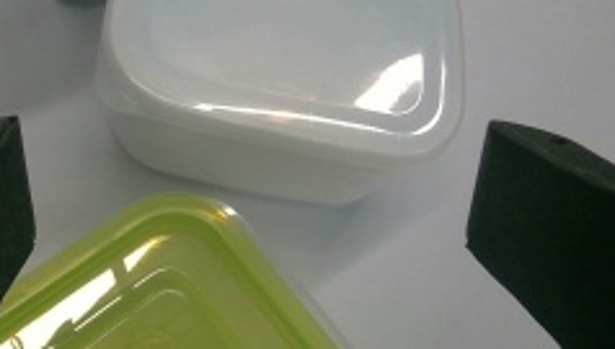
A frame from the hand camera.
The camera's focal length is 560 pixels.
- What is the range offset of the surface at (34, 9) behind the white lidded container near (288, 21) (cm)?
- 3.8 cm
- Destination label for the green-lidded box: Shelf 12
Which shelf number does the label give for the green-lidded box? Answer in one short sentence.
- The label says it goes on shelf 12.
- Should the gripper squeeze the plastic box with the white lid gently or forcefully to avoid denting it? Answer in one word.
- Gently
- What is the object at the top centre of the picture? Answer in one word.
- Container
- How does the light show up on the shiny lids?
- The light makes bright, glossy reflections on the lids.
